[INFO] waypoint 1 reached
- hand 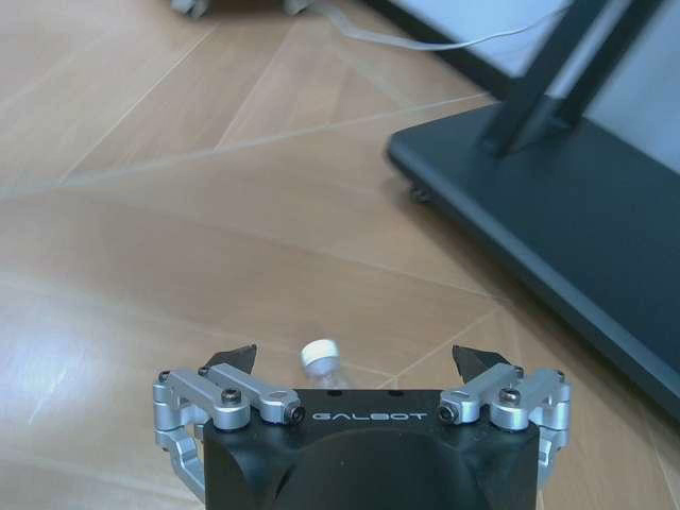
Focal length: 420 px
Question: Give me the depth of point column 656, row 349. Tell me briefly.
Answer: About 40.1 centimetres.

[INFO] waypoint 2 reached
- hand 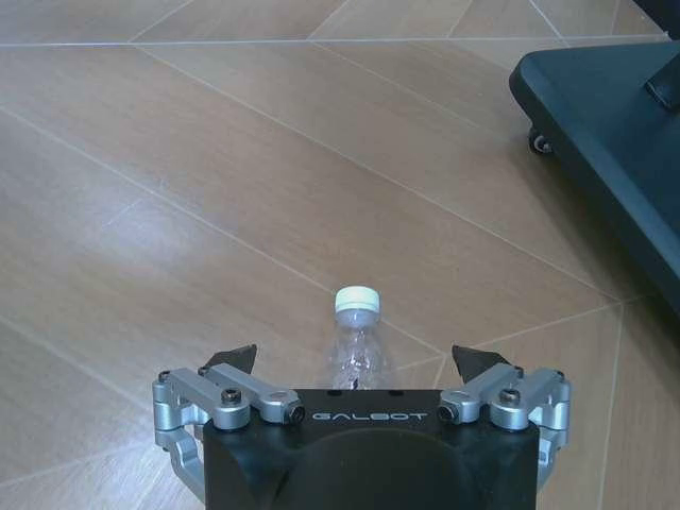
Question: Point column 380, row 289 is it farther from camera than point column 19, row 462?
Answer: yes

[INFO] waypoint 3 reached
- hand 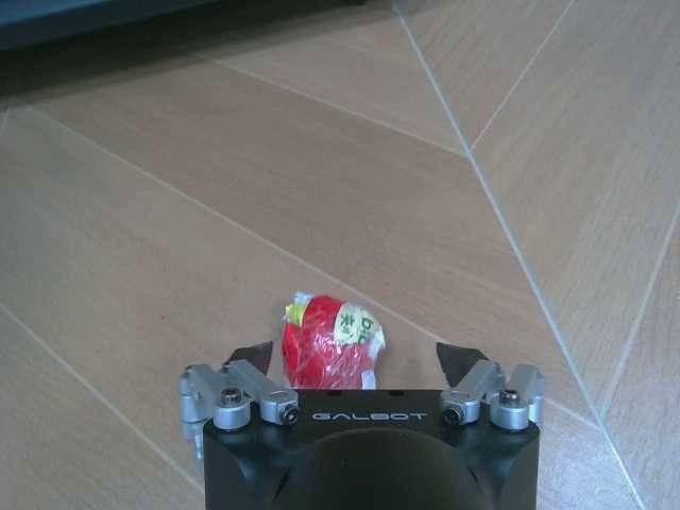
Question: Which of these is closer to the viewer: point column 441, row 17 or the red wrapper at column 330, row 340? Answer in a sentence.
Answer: The closer one is the red wrapper at column 330, row 340.

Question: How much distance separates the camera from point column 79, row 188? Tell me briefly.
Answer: Somewhere near 33.5 centimetres.

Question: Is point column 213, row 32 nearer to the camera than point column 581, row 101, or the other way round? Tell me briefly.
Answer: Going with point column 581, row 101.

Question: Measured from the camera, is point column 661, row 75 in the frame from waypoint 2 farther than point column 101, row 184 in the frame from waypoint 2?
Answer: yes

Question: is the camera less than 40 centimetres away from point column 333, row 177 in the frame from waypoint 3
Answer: yes

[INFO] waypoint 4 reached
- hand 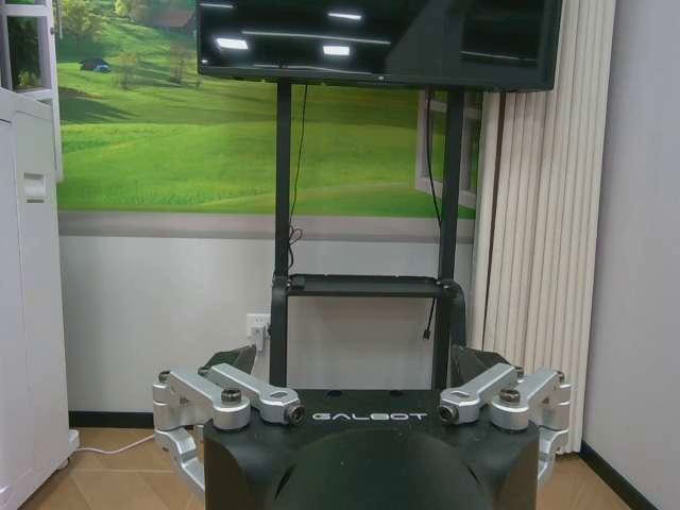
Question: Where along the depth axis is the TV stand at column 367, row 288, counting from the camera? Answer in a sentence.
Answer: The camera is 117.8 centimetres from the TV stand at column 367, row 288.

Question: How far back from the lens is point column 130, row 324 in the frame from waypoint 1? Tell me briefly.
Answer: Close to 39.8 centimetres.

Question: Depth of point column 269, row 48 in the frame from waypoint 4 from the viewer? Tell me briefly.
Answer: About 107.6 centimetres.

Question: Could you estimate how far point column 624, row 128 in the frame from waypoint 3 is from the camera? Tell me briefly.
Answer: 30.5 centimetres, roughly.

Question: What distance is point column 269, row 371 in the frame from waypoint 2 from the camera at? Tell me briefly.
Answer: Estimated at 30.3 centimetres.

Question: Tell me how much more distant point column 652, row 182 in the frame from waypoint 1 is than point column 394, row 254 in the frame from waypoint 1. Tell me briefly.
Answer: Something like 8.5 centimetres.

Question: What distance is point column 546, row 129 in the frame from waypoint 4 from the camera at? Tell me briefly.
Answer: About 123.1 centimetres.

